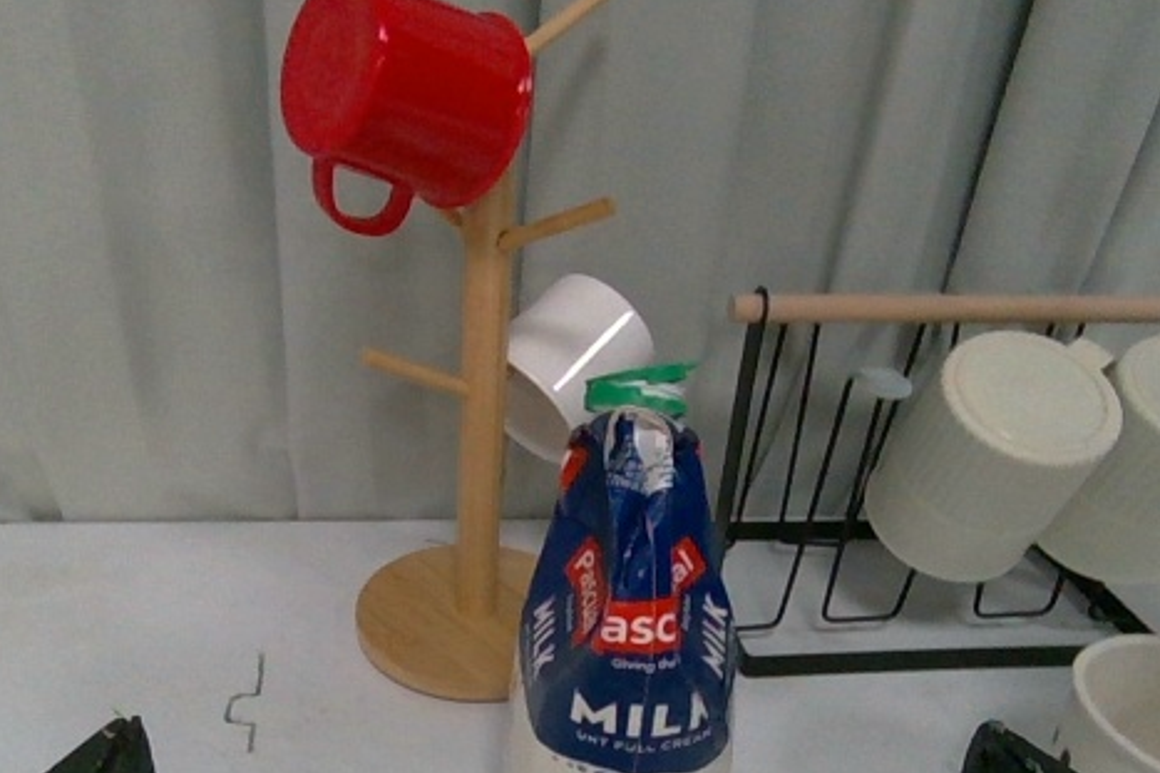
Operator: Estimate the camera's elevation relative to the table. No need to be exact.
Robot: Around 13 in
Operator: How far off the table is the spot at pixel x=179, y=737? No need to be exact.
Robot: Around 0 in
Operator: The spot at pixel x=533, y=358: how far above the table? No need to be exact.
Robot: Around 6 in
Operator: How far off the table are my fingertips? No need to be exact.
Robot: Around 10 in
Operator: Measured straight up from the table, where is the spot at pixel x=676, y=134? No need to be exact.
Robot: Around 9 in
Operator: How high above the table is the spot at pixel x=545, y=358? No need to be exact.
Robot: Around 6 in
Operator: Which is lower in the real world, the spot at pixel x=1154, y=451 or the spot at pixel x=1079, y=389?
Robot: The spot at pixel x=1154, y=451
